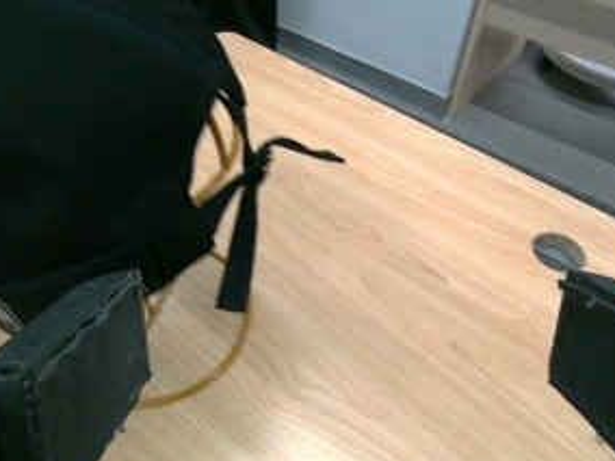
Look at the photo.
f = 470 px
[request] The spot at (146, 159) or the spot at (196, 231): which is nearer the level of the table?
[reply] spot at (196, 231)
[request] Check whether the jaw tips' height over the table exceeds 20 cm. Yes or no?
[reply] Yes.
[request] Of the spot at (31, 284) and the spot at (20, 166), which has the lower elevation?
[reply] spot at (31, 284)
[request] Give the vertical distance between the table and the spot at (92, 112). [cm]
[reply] 23.0
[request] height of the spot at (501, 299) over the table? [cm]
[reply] 0.0
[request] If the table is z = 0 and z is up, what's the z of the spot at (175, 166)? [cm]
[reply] 20.1
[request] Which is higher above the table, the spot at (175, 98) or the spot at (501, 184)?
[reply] spot at (175, 98)
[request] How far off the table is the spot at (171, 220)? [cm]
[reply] 18.5
